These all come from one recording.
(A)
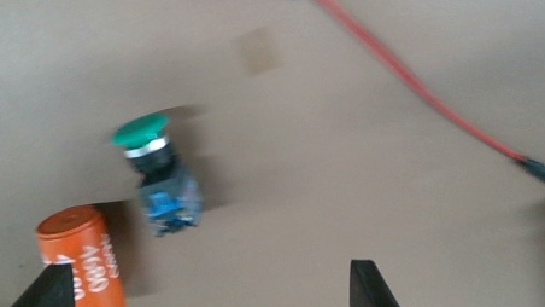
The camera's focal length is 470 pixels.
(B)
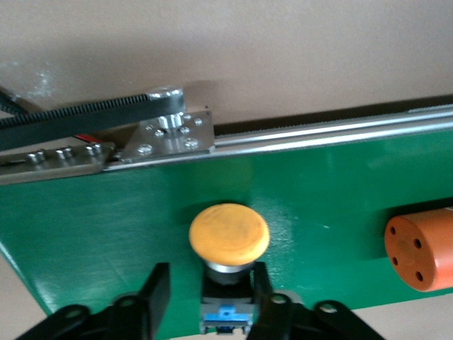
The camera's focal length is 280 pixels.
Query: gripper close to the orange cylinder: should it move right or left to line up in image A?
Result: left
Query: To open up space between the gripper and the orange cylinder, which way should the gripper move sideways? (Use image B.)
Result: left
